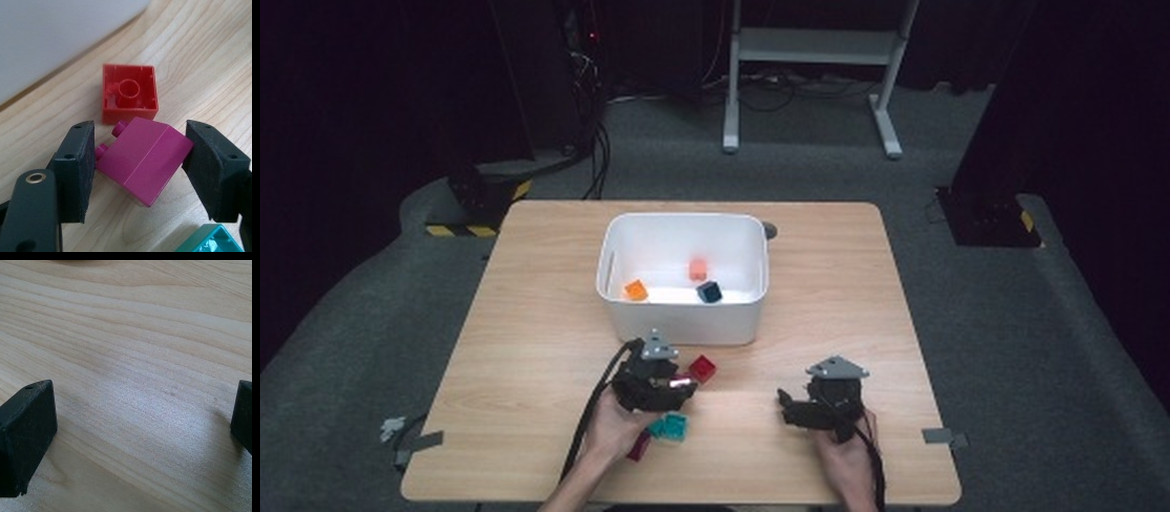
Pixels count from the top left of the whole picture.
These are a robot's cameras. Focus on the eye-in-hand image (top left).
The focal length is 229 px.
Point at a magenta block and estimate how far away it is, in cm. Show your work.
Position in the image: (144, 157)
Opposite edges: (119, 183), (164, 123)
Apparent span = sqrt((164 - 119)^2 + (183 - 123)^2) = 75 px
Actual span ≈ 3.0 cm
Depth = focal length * actual span / apparent span = 229 * 3.0 / 75 = 9.2 cm
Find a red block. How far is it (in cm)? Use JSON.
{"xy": [129, 94], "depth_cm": 13.4}
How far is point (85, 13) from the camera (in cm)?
12.6
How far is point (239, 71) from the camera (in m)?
0.176
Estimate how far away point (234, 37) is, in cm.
19.0
